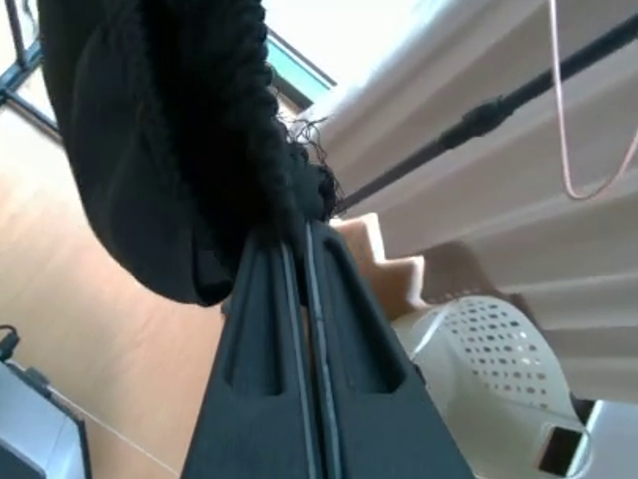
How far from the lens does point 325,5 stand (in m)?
1.164

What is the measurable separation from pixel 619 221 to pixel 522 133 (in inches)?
8.30

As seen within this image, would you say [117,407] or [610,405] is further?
[610,405]

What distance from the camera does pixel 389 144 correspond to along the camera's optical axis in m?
0.999

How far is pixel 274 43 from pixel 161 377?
2.758ft

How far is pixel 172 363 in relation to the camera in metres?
1.090

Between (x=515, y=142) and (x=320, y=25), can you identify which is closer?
(x=515, y=142)

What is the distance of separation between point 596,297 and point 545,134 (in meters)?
0.366

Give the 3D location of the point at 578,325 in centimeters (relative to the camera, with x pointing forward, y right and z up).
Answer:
(110.6, 52.9, -17.7)

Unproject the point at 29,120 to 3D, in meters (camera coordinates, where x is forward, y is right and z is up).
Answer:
(1.042, -0.629, 0.261)

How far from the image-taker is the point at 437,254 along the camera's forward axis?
4.032 feet

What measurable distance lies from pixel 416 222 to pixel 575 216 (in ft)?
1.163

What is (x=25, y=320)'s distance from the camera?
980 millimetres

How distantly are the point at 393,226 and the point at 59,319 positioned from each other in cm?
79.1

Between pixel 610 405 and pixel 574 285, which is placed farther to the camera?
pixel 610 405

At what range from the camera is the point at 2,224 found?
99.1 cm

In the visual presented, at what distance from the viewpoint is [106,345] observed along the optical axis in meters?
1.037

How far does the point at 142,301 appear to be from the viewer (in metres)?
1.086

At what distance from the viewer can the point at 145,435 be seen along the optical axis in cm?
104.5

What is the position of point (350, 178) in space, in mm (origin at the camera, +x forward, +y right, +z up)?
(1180, 68, 137)

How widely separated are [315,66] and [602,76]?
28.45 inches
